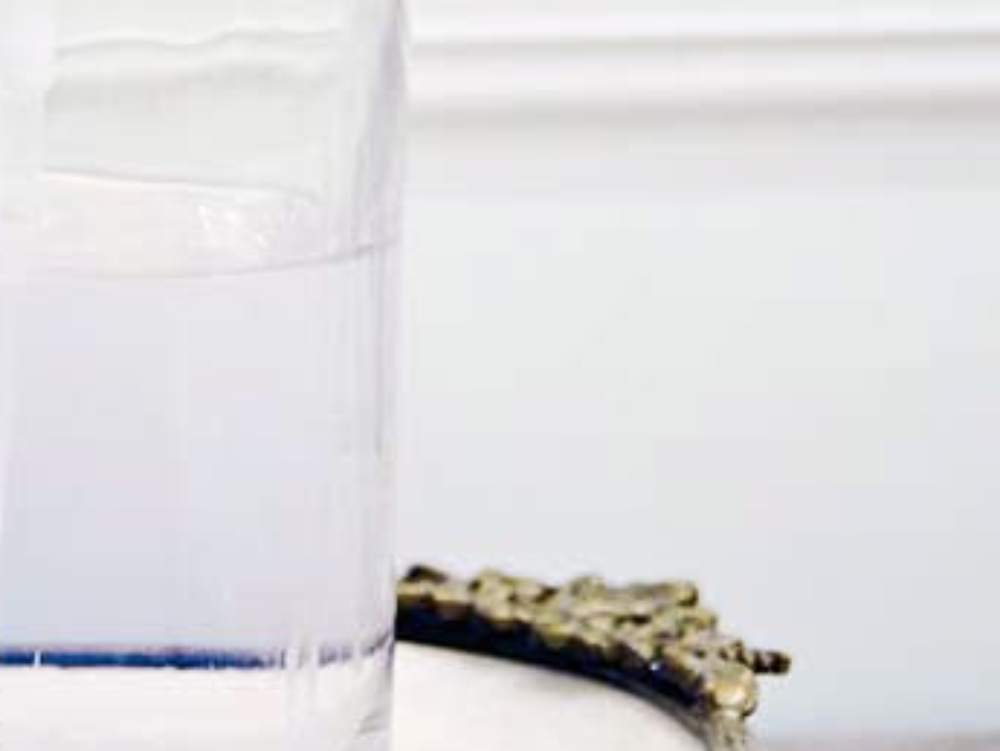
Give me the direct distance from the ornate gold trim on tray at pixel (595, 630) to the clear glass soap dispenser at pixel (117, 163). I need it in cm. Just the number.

12.5

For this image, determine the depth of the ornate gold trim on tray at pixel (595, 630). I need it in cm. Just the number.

67.4

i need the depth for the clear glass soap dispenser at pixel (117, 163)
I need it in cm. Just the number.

58.8

